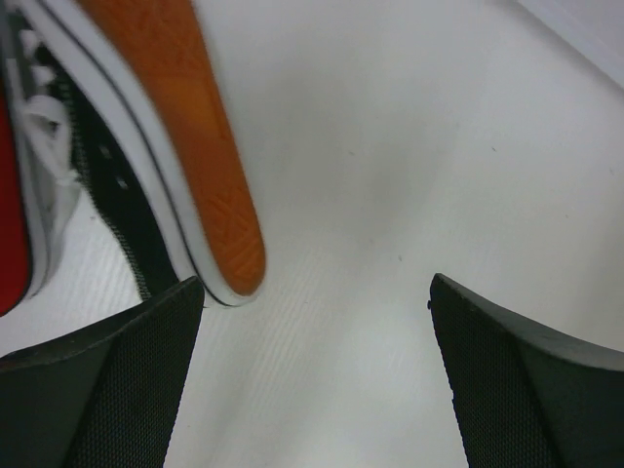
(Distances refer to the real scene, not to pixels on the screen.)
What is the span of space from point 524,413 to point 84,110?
0.210m

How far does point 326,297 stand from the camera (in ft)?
0.934

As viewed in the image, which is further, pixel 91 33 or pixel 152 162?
pixel 152 162

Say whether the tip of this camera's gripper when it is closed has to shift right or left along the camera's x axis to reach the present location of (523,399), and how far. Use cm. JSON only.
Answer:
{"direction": "right", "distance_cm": 4.6}

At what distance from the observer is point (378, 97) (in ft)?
0.867

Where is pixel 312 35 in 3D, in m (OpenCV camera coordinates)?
(-0.003, -0.129, 0.245)

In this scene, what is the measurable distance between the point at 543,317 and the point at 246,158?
298 millimetres

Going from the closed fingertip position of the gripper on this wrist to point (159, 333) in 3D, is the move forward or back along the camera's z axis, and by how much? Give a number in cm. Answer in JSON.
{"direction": "back", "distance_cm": 4.0}

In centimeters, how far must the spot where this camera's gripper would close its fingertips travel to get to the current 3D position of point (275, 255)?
12.2

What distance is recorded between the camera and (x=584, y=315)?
0.358 metres

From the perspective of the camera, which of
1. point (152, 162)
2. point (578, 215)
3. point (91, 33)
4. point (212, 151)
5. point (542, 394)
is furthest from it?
point (578, 215)

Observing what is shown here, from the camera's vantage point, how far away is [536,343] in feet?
0.266

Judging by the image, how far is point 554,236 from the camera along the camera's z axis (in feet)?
1.081

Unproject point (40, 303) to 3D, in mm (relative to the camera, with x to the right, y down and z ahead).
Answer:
(-172, 42, 235)

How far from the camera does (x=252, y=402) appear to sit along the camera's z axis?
0.939 ft

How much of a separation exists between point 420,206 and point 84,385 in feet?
0.832

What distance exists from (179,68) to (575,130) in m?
0.308

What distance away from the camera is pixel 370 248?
28.6 cm

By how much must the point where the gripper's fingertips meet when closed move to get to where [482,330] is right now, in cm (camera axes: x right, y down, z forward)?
(4.5, 0.6, -4.9)

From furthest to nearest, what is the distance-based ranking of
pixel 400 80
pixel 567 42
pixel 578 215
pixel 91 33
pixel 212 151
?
pixel 578 215, pixel 567 42, pixel 400 80, pixel 212 151, pixel 91 33

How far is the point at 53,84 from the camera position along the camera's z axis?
0.187 meters

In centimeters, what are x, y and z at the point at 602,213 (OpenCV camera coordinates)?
(25.5, -2.0, 33.9)

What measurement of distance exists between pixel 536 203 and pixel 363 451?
256 mm

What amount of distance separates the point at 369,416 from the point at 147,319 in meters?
0.266

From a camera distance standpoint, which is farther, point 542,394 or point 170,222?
point 170,222

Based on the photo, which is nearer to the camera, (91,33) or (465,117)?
(91,33)

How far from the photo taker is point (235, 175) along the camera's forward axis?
22.3cm
